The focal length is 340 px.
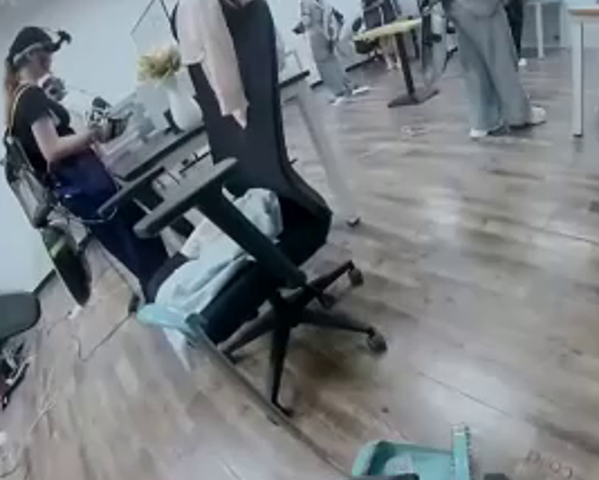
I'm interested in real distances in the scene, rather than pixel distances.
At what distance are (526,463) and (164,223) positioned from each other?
3.135 feet

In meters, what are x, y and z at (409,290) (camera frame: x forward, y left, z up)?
(1.245, -0.406, -0.187)

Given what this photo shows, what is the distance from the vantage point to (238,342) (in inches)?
52.99

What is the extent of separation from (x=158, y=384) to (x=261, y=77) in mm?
1385

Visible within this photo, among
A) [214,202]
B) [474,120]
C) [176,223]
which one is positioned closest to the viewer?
[214,202]

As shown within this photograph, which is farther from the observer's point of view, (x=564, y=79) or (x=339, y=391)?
(x=564, y=79)

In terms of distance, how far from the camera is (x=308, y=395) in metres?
1.102

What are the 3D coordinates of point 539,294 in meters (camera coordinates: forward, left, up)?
(0.922, -0.780, -0.163)

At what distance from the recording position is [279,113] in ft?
2.985

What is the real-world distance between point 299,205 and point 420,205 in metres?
0.890

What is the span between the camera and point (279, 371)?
111.8 cm

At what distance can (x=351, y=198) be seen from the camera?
5.837 feet

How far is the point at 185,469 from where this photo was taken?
3.737 ft

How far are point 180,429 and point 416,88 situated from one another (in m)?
3.772

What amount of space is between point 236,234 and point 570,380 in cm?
94.2

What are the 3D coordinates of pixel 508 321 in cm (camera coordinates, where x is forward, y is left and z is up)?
(91.1, -64.5, -25.0)

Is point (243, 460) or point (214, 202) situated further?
point (243, 460)

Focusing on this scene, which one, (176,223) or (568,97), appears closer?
(176,223)

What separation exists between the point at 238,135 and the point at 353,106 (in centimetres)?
317.1

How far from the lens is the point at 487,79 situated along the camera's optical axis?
189.2 centimetres

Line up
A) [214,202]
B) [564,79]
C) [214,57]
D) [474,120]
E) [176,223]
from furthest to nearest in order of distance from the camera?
[564,79]
[474,120]
[176,223]
[214,57]
[214,202]

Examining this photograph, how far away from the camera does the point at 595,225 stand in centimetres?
102.4

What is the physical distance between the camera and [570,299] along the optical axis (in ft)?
2.761
